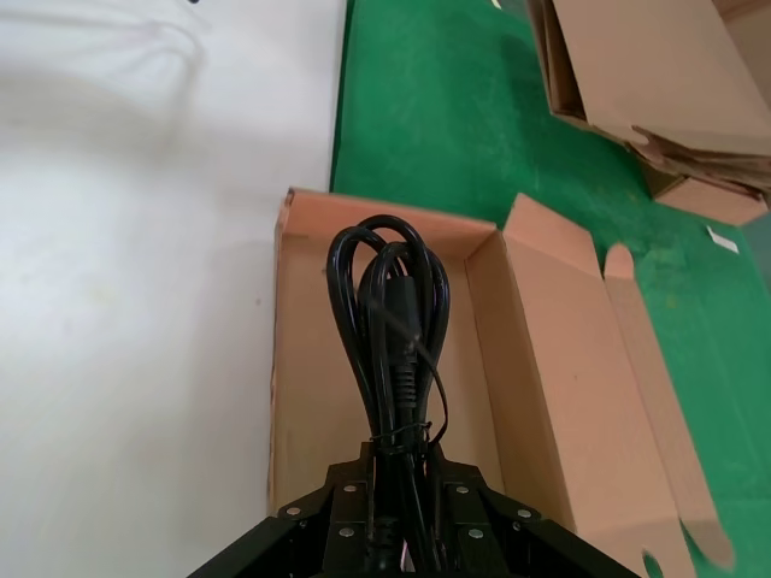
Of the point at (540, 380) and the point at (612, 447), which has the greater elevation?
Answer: the point at (540, 380)
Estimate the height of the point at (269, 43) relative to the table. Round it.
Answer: 0 cm
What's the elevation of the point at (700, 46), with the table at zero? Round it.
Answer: 15 cm
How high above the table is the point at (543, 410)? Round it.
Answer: 5 cm
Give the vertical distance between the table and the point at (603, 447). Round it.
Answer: 3 cm
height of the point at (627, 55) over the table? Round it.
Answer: 13 cm
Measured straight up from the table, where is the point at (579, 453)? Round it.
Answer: 5 cm
